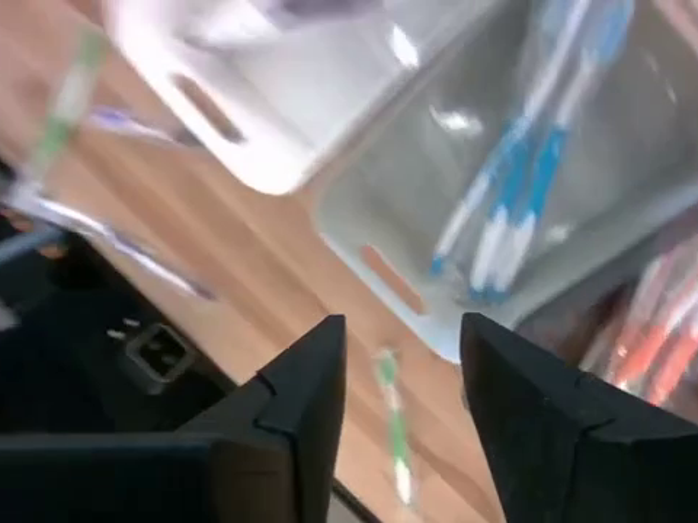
(1) The point at (x=87, y=211) or the point at (x=592, y=315), which one's closer?
Solution: The point at (x=592, y=315)
(2) What is the distance between the camera and the point at (x=150, y=167)? (Unit: centimeters) Round it. Say it as you would aloud.
Solution: Thirty-eight centimetres
(3) Who's farther from the camera here, the point at (x=159, y=284) or the point at (x=313, y=38)?
Solution: The point at (x=159, y=284)
(4) Camera-to-point at (x=476, y=452) range? (Unit: centimeters) Round it. Say it as you would aloud.
Solution: Forty centimetres
